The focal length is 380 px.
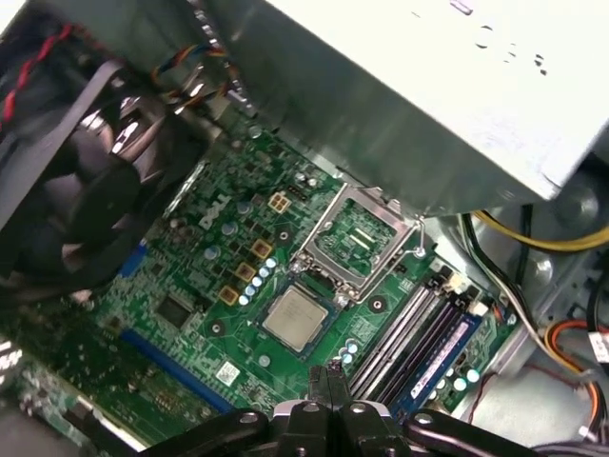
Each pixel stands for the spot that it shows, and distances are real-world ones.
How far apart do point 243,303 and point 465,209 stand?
0.14 metres

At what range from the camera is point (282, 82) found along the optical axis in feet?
0.54

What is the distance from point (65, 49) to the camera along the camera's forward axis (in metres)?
0.11

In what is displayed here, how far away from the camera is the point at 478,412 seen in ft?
0.83

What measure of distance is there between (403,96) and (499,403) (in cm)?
23.9

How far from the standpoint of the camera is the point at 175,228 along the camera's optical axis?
245 mm

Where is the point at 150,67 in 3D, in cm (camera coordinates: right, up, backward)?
(-7.0, 7.5, -17.0)

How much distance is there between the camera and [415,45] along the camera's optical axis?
10.3 centimetres

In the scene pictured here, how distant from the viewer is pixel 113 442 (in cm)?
23.8

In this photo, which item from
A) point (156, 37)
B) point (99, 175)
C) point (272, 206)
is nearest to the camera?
point (99, 175)

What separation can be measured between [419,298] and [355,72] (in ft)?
0.55

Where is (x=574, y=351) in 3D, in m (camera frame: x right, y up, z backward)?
(0.150, -0.066, -0.207)

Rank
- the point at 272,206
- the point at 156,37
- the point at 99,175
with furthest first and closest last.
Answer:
the point at 272,206, the point at 156,37, the point at 99,175

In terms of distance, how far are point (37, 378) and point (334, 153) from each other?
0.25m

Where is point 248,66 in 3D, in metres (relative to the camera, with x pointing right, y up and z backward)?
(-0.026, 0.078, -0.175)

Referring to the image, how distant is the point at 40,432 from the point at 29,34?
25.5cm

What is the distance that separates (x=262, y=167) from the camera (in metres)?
0.25

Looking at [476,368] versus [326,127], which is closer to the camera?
[326,127]

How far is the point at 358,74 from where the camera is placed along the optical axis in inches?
4.33

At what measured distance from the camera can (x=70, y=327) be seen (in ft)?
0.70

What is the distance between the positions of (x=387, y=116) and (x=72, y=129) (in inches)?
3.73

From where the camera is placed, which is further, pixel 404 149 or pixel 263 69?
pixel 263 69
